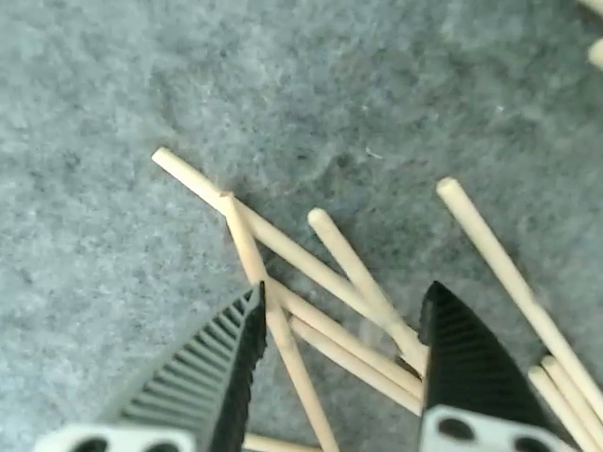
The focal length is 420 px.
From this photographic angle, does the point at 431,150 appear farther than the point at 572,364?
No

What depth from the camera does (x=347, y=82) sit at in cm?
10.2

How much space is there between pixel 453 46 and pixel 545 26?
0.069 feet

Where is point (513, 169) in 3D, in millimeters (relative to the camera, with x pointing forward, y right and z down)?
(113, 56, -15)

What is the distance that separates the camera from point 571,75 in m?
0.10

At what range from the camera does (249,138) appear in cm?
10.9

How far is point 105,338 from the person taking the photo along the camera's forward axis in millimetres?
139

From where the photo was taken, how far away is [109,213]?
11.8 centimetres

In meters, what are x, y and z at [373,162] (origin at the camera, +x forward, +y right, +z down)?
(0.112, 0.019, -0.017)

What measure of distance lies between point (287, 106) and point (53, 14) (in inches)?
2.22

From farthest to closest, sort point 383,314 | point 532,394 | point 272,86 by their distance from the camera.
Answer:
point 383,314, point 272,86, point 532,394

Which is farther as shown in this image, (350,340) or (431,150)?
(350,340)

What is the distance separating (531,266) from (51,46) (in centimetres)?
14.0

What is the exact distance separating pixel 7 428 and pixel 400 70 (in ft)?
0.61

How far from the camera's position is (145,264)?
0.13 m

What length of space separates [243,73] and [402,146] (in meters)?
0.04

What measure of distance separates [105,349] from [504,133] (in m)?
0.14

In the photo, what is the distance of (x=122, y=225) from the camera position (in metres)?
0.12

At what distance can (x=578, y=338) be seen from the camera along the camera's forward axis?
0.458ft

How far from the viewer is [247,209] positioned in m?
0.12

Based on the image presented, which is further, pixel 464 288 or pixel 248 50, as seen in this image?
pixel 464 288

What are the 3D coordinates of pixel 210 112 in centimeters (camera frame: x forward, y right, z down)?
(10.6, -2.2, -2.9)

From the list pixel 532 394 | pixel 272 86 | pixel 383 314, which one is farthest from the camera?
pixel 383 314
